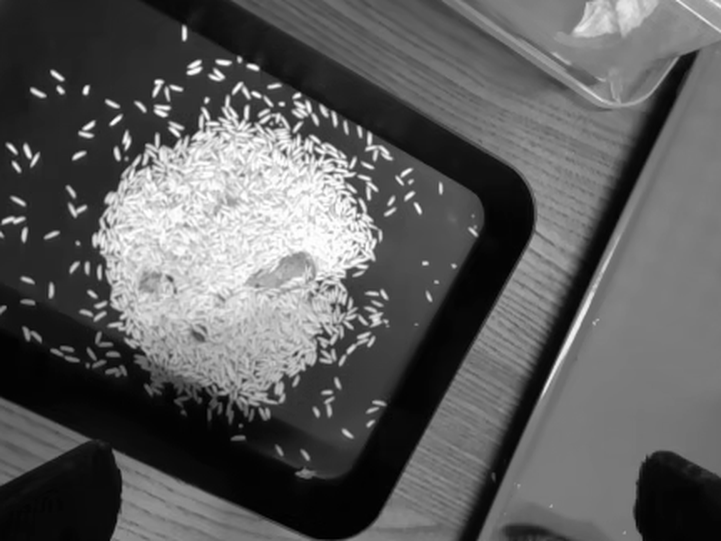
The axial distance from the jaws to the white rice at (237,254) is 15.8 cm.
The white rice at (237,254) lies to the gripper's left.
